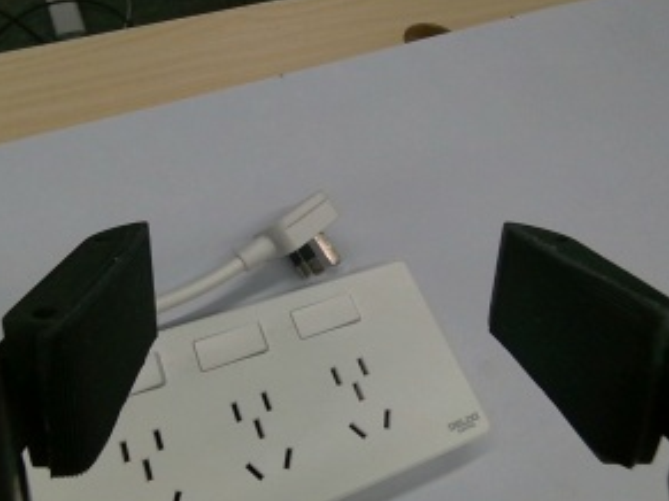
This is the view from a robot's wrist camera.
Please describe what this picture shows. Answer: The picture shows a white power strip with its cable and plug lying on a pale surface, framed by two dark gripper fingers, with a wooden edge in the background.
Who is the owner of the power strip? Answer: The photo does not show who owns the power strip, so I cannot tell.
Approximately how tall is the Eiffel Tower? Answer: The Eiffel Tower is approximately 330 metres tall.
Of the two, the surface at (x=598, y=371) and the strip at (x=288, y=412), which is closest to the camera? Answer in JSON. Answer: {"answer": "surface at (x=598, y=371)"}
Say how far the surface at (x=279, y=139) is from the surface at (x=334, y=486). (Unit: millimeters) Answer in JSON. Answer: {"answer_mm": 195}
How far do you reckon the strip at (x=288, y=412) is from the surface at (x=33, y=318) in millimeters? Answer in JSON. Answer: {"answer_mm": 147}
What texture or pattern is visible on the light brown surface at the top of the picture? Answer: The light brown surface shows a wood grain pattern.
